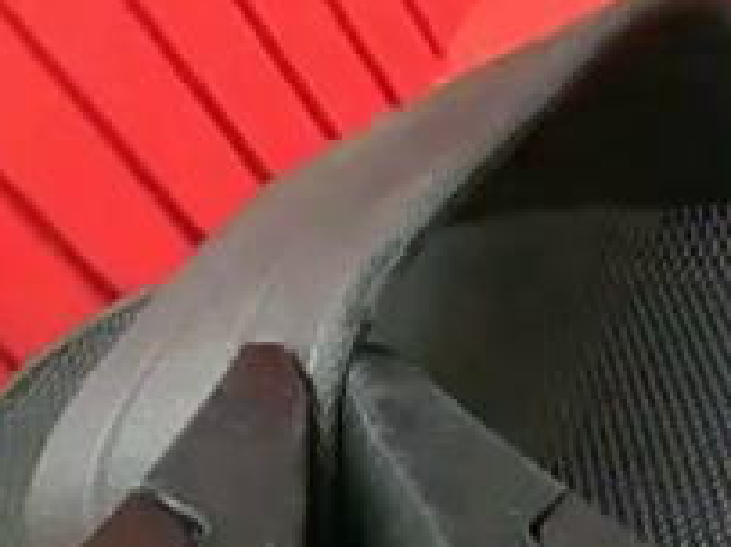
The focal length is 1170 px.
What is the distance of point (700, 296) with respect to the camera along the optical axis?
16.4cm

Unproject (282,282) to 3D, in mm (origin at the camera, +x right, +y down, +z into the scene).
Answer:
(-9, 1, 122)

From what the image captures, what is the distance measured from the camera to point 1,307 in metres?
0.280

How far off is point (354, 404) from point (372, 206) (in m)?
0.033

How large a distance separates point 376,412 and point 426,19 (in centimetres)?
34.7

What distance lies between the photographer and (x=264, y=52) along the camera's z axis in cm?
35.3

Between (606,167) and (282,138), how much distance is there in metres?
0.203

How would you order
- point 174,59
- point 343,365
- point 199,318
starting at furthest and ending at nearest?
1. point 174,59
2. point 199,318
3. point 343,365

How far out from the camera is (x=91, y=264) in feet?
0.992

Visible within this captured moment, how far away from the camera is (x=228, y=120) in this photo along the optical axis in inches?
13.49

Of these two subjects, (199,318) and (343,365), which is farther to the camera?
(199,318)

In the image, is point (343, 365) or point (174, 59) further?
point (174, 59)

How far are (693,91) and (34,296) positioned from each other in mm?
182

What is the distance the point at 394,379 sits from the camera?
0.097 m

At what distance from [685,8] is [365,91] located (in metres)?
0.249

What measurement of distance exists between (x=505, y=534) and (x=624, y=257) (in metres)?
0.104

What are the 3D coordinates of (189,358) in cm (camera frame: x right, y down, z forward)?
(-2.0, 0.9, 12.9)

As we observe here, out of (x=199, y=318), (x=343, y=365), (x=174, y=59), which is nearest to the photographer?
(x=343, y=365)

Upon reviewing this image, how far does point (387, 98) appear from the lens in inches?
16.00

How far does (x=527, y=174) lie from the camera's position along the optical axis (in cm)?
17.1

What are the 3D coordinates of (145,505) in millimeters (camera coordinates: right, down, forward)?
(-14, 14, 71)

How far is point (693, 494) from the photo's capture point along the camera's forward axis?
0.152m
